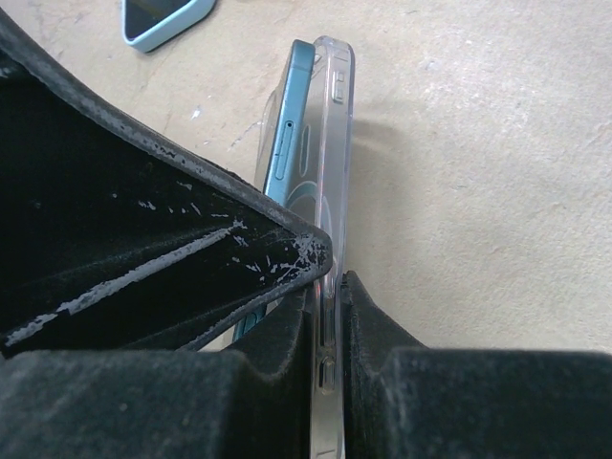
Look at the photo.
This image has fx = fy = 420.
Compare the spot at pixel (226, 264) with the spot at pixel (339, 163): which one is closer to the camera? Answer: The spot at pixel (226, 264)
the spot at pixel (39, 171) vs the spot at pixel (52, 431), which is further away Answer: The spot at pixel (39, 171)
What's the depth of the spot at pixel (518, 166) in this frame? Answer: 0.144 meters
